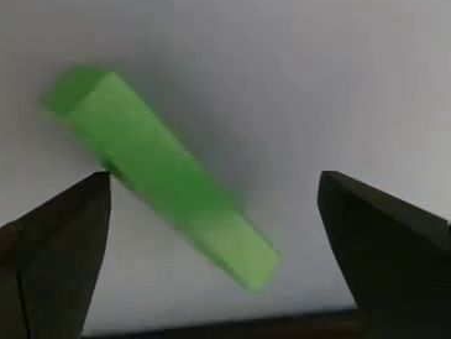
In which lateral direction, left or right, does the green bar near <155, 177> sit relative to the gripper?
Left

